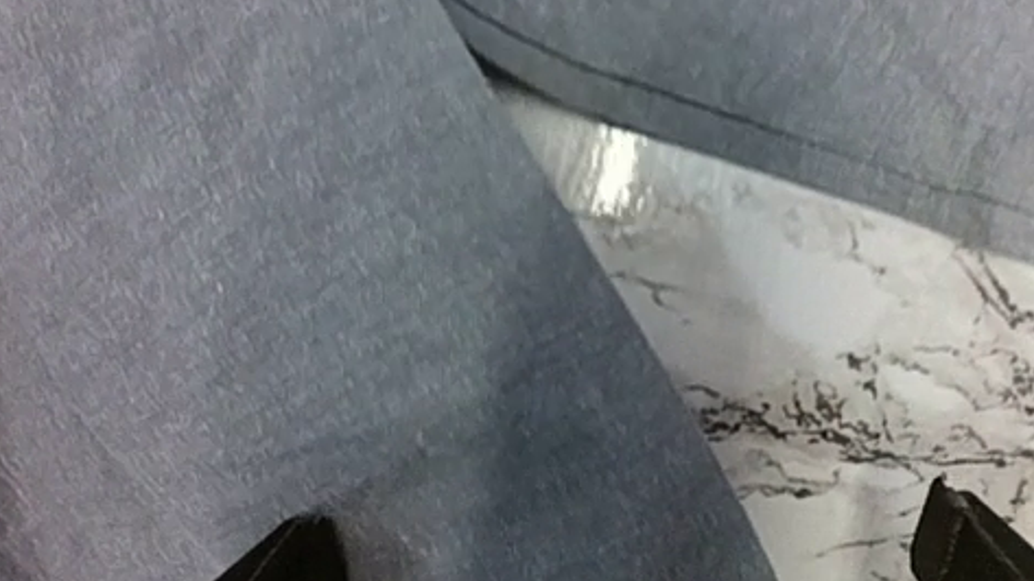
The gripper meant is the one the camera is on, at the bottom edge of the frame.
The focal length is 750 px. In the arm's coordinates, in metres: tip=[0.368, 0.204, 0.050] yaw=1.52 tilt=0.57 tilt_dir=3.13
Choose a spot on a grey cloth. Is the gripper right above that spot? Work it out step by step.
Grey cloth: pixel (256, 271)
Going straight down, the gripper lands at: (615, 528)
Error right in the image ~ -0.058 m
Error up in the image ~ 0.040 m
Image right, in the arm's axes = (cos(yaw), sin(yaw)) = (cos(1.52), sin(1.52)) = (0.051, 0.999)
Image up, in the arm's axes = (-sin(yaw), cos(yaw)) = (-0.999, 0.051)
Move = error right * image right + error up * image up = -0.058 * (0.051, 0.999) + 0.040 * (-0.999, 0.051) = (-0.043, -0.056) m
Goal = tip + move = (0.368, 0.204) + (-0.043, -0.056) = (0.325, 0.148) m
Distance to move = sqrt((-0.043)**2 + (-0.056)**2) = 0.071 m
Lined up (within 0.02 m)? 0.071 >= 0.02, so no
